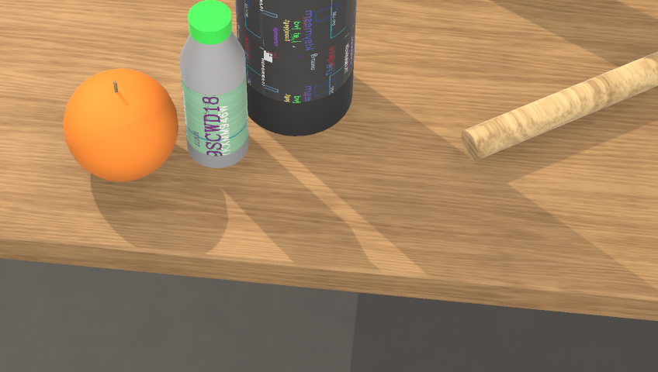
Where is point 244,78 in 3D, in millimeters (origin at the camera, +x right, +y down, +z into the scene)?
(-61, -77, 1139)

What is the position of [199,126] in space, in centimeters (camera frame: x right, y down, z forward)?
(-9.4, -4.3, 116.1)

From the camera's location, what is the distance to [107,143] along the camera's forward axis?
1132mm

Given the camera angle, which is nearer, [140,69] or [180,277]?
[140,69]

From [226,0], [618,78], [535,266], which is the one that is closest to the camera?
[535,266]

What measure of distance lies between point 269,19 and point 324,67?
65 mm

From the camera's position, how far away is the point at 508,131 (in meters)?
1.19

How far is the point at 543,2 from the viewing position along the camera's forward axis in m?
1.30

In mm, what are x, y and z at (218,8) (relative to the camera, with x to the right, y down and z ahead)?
(-76, -123, 1101)

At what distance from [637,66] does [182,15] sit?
36.4cm

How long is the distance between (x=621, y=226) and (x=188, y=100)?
0.33 meters

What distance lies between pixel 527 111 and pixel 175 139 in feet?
0.87

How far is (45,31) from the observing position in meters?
1.28

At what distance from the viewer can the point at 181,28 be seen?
1.28 metres

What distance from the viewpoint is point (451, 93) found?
1.24 m

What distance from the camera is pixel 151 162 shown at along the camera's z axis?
1.15 meters

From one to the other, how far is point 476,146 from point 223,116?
0.624 ft

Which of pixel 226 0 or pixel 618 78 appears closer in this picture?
pixel 618 78

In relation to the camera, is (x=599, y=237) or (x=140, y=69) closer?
(x=599, y=237)

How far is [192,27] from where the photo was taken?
109.3 centimetres

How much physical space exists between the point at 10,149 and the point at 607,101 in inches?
17.97

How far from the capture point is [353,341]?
191.6 centimetres

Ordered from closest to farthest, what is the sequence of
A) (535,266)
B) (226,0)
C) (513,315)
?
(535,266) → (226,0) → (513,315)
